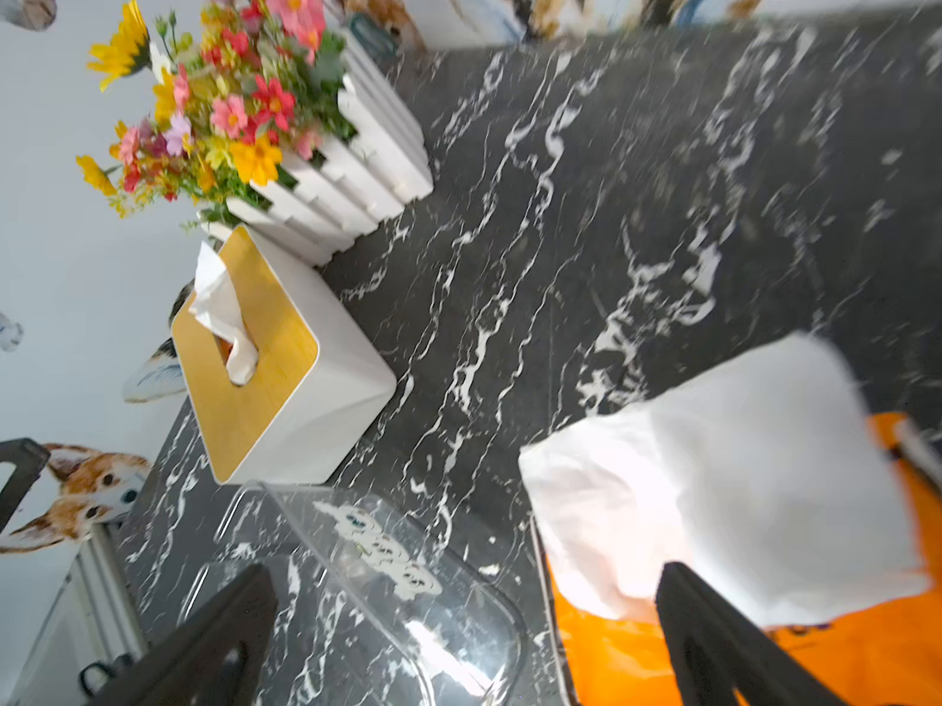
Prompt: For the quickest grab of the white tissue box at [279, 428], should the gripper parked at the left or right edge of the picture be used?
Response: left

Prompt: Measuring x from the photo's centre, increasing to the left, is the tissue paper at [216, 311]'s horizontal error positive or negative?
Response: positive

